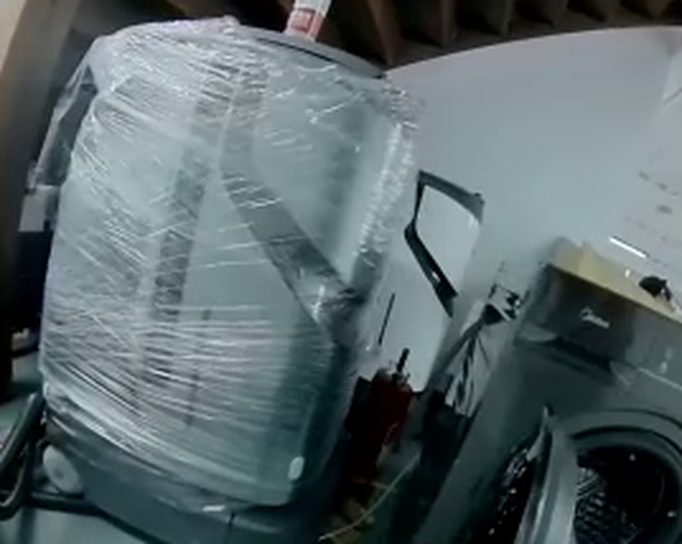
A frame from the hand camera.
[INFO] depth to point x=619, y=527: 57.6 cm
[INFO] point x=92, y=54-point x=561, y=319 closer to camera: point x=561, y=319
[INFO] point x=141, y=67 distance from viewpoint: 63.9 cm
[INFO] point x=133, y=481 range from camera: 68.0 cm
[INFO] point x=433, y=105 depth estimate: 187.6 cm
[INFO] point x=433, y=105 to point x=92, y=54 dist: 155.1 cm
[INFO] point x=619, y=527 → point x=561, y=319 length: 53.9 cm
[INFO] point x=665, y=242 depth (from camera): 412.5 cm
